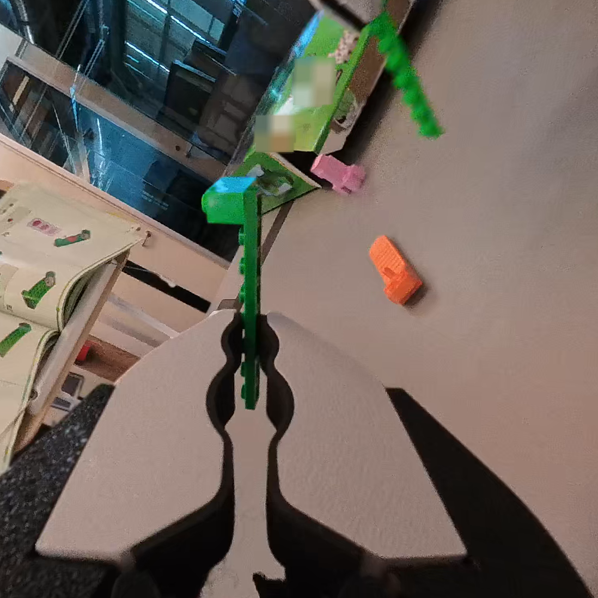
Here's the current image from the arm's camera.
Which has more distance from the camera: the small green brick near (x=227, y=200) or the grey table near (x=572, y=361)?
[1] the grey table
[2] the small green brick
[1] the grey table

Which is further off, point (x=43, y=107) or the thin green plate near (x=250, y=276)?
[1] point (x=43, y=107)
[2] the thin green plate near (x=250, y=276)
[1] point (x=43, y=107)

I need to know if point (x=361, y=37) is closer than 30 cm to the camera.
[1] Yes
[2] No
[2] No

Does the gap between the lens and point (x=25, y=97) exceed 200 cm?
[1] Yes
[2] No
[1] Yes

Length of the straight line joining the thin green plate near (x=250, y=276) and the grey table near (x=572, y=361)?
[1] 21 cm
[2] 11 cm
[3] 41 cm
[2] 11 cm

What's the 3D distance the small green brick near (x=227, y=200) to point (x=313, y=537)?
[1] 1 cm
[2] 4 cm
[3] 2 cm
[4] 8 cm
[4] 8 cm

